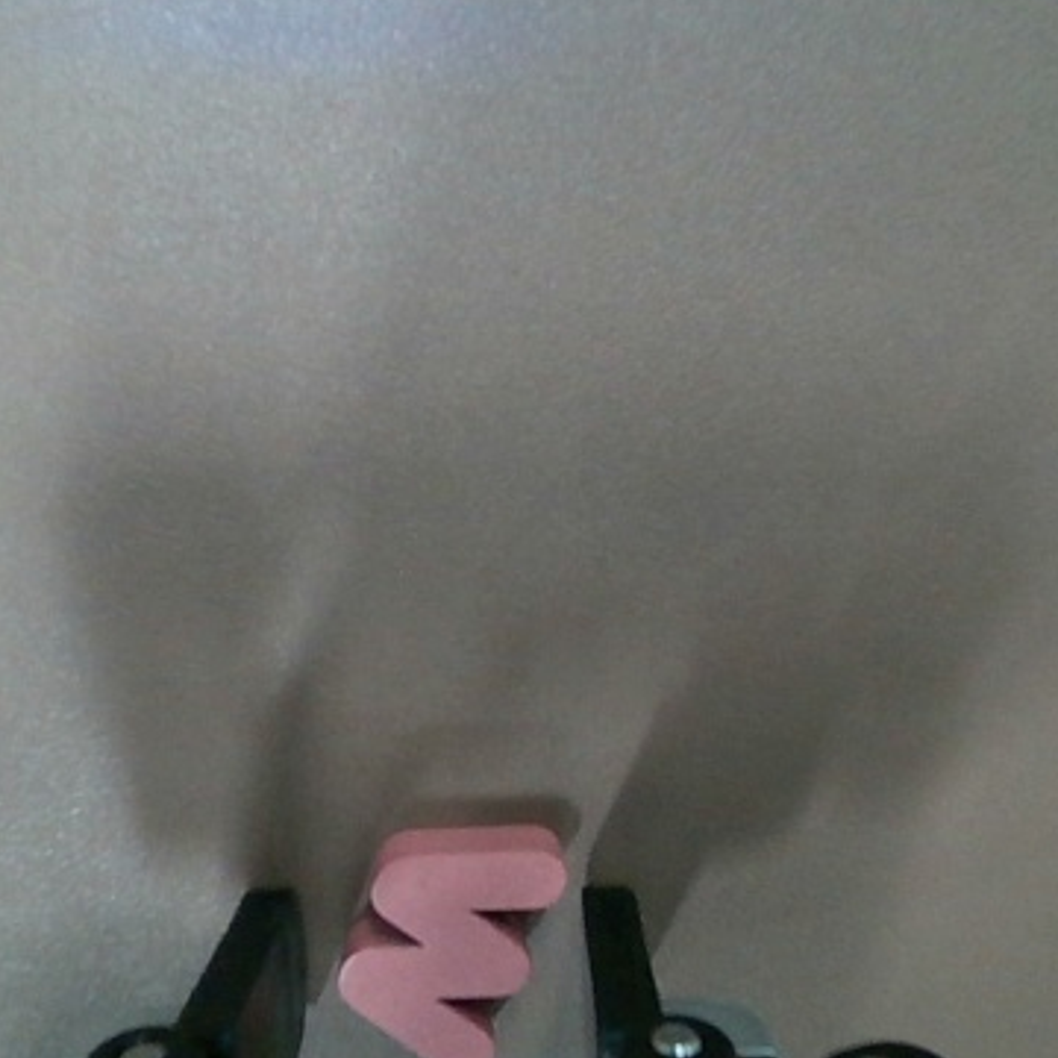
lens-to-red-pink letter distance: 14.9 cm
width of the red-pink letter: 2.3 cm
